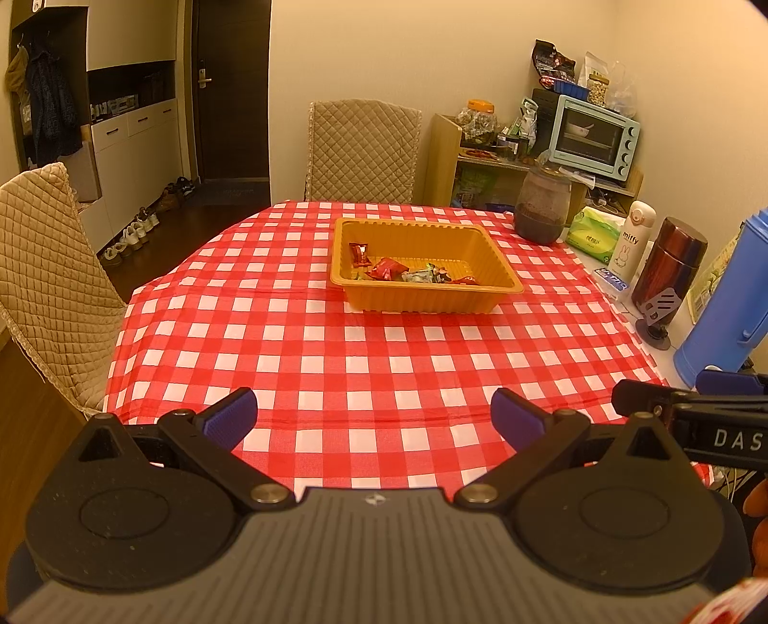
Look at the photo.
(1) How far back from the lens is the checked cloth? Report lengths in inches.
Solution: ~17.6 inches
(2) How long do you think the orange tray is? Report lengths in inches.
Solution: ~11.1 inches
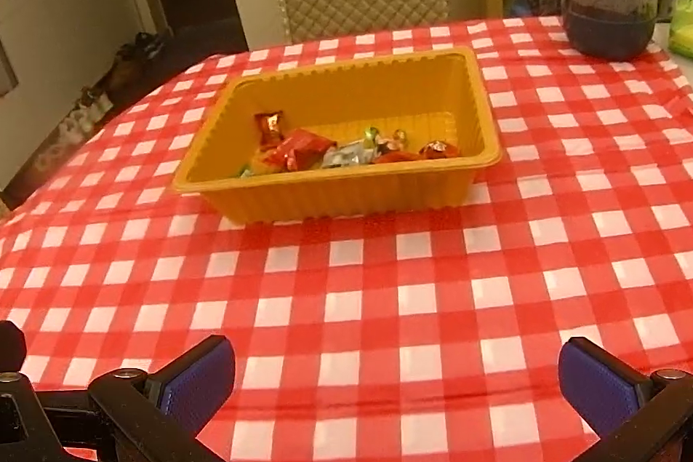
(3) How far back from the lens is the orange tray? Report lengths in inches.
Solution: ~18.0 inches
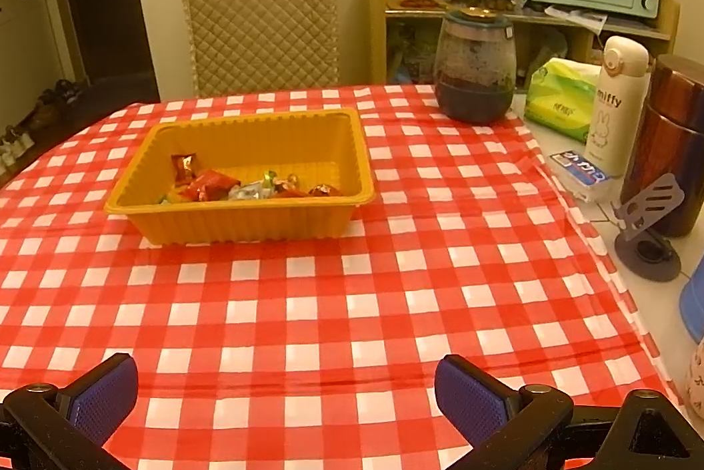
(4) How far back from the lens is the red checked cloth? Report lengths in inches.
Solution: ~18.4 inches
